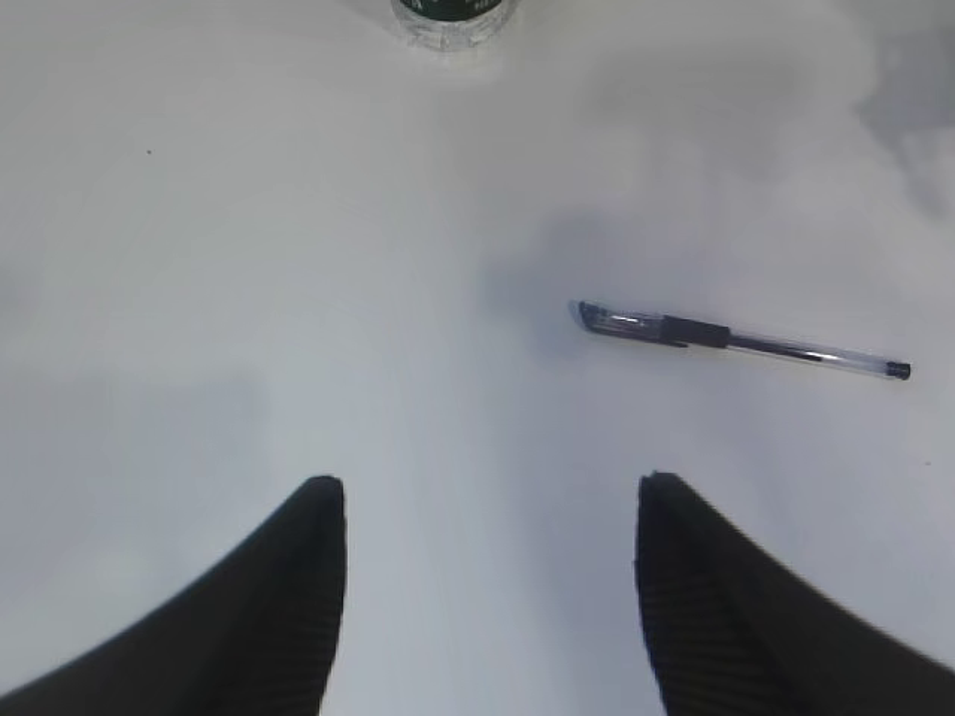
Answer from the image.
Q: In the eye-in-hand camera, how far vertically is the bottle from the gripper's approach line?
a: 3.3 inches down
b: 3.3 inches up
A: b
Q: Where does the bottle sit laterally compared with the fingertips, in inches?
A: 0.7 inches to the left
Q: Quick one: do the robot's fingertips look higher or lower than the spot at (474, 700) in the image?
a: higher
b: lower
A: a
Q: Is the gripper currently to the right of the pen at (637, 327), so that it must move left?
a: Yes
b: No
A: b
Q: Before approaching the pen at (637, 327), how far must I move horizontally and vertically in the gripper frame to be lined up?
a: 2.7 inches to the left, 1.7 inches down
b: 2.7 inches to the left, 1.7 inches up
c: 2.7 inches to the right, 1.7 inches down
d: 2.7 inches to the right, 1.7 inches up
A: c
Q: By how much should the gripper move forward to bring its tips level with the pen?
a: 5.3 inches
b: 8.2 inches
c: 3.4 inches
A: b
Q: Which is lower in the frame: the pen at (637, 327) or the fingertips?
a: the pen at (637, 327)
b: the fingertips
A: b
